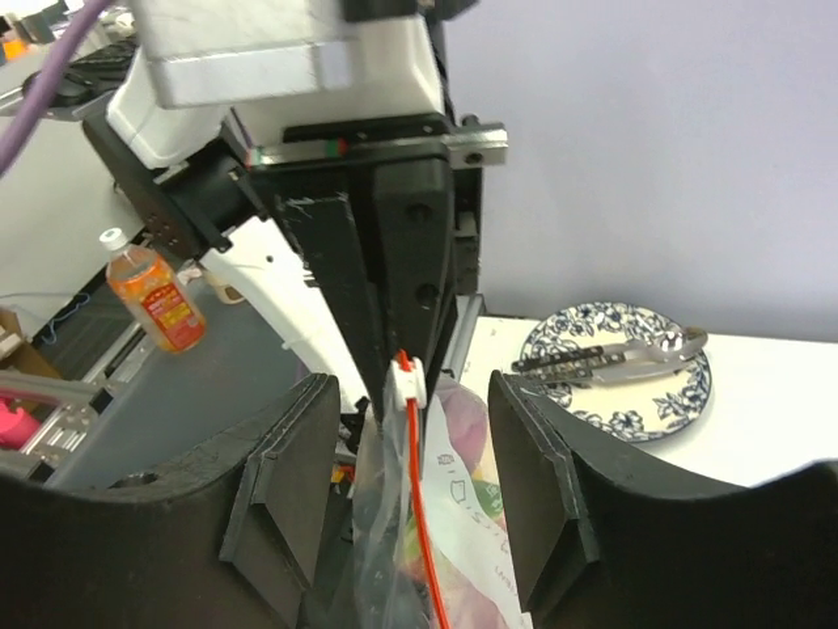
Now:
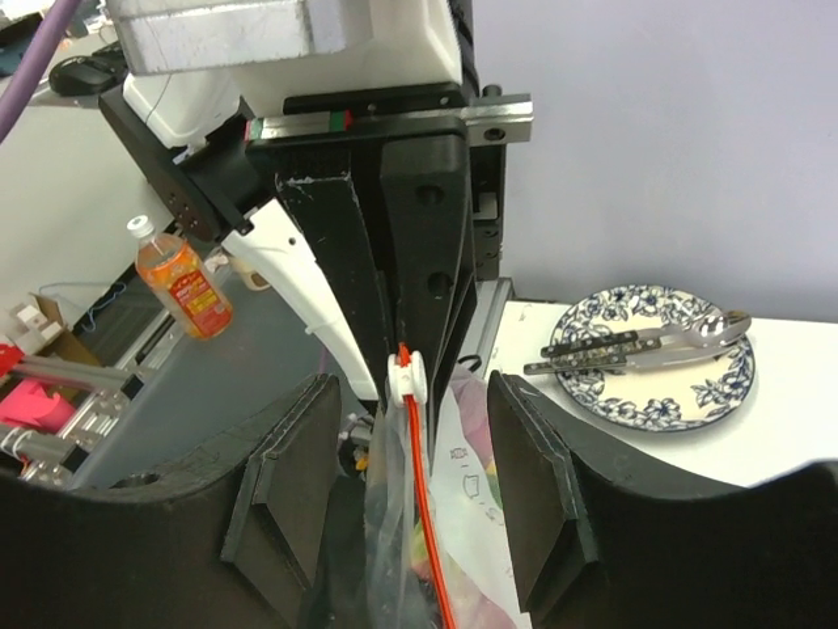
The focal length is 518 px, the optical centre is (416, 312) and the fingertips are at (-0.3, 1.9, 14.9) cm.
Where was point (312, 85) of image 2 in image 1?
[308, 116]
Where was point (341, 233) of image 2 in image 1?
[335, 249]
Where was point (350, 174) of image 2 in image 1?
[346, 195]
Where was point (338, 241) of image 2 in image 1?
[332, 256]
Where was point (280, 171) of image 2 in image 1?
[280, 192]
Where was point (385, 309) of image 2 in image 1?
[376, 320]
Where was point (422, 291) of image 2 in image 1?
[411, 302]
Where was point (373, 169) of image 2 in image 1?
[367, 190]
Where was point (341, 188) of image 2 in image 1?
[337, 207]
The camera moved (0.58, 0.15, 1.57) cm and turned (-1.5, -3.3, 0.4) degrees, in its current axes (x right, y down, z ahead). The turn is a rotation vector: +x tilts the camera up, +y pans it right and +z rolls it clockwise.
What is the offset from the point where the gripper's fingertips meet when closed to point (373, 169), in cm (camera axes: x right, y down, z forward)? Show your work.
In image 1: (367, 190)
Lens distortion: small
Corrected for the turn = (367, 190) rotated by (1.5, 3.3, -0.4) degrees = (396, 176)
Shift in x = 396 - 373 = 23 px
Pixels from centre = 396 - 416 = -20 px
Depth = (focal length · move right - pixels from centre · move ahead) / shift = (518 · 0.58 - (-20) · 1.57) / 23 = (300.44 - (-31.4)) / 23 = 331.84 / 23 = 14.4 cm
Right of the camera = (x - centre x) · depth / focal length = (373 - 416) · 14.4 / 518 = -1.2 cm
Down from the camera = (y - centre y) · depth / focal length = (169 - 312) · 14.4 / 518 = -4.0 cm
Offset = (right, down, depth) - fingertips = (-1.2, -4.0, 14.4) - (-0.3, 1.9, 14.9) = (-0.9, -5.9, -0.5) cm
Would the fingertips close on that exact spot? no
